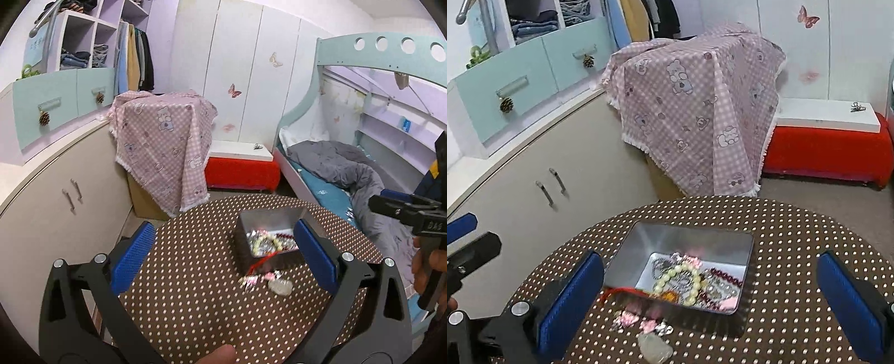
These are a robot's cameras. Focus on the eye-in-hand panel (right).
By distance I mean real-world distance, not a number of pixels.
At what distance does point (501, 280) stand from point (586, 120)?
0.64 metres

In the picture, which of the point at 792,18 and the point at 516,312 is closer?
the point at 516,312

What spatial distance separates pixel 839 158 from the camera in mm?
1151

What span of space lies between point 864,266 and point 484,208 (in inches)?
34.24

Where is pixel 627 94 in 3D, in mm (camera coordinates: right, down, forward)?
(-182, -351, 1043)

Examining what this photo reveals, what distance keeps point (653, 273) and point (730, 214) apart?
0.14 metres

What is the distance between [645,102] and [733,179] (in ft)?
1.52

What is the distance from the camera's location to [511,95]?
0.76 meters

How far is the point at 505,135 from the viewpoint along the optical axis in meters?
0.77

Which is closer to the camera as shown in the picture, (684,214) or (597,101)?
(684,214)

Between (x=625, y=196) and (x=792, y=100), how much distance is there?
1.07 m

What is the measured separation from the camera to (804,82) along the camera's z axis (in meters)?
1.33

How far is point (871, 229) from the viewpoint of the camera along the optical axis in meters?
0.98

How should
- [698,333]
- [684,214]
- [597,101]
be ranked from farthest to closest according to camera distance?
[597,101], [684,214], [698,333]

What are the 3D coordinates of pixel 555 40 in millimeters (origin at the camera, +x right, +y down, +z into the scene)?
(-459, -531, 855)

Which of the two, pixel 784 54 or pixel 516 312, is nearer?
pixel 516 312

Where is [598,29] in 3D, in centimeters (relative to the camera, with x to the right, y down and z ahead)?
(-34.0, -65.8, 101.1)

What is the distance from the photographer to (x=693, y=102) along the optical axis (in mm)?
929

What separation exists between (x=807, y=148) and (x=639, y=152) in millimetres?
833

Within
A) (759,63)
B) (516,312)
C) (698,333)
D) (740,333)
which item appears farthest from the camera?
(759,63)

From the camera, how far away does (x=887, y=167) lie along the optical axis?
1034 mm

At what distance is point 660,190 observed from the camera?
1369 mm

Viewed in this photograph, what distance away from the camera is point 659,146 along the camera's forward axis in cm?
113.6
